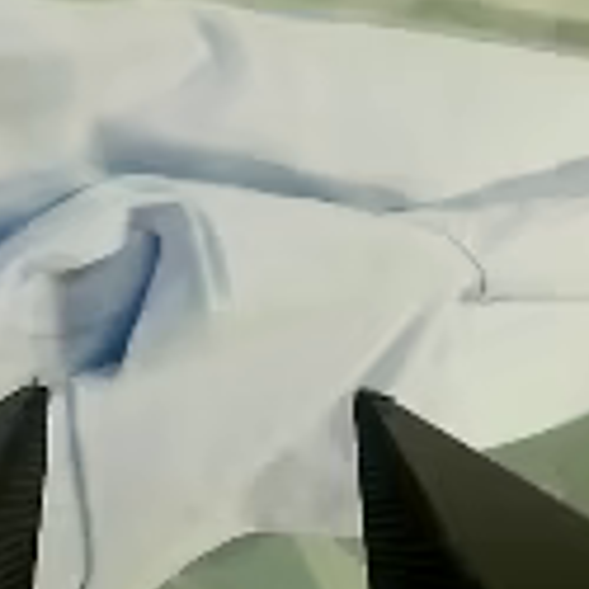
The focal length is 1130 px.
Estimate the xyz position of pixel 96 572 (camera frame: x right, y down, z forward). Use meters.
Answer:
(-0.059, 0.084, 0.340)

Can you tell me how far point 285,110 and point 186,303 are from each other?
2.29 inches

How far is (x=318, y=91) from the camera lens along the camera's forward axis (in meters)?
0.30

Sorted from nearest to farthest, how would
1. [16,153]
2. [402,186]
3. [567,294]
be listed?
[16,153]
[402,186]
[567,294]

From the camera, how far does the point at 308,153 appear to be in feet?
1.03

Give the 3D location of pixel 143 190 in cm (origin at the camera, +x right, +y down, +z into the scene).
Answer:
(-3.6, -2.5, 27.0)

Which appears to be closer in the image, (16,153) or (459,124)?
(16,153)

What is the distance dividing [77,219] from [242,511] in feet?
0.52

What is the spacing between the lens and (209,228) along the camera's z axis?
0.30 metres

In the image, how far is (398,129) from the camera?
33.8cm

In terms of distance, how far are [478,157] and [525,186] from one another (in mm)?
44

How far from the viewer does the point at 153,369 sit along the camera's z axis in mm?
310

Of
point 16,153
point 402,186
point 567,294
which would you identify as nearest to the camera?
point 16,153

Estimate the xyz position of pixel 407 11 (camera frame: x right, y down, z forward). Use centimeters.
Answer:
(3.1, -7.8, 31.3)

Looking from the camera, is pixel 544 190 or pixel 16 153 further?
pixel 544 190

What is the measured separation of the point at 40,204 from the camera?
0.25 metres

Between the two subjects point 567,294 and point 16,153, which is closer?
point 16,153

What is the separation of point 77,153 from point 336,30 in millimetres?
82

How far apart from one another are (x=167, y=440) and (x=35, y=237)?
3.92 inches

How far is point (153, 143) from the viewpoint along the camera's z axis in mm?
268

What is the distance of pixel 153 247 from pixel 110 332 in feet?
0.08

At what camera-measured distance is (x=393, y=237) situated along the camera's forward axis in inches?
14.48

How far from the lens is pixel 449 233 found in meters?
0.39
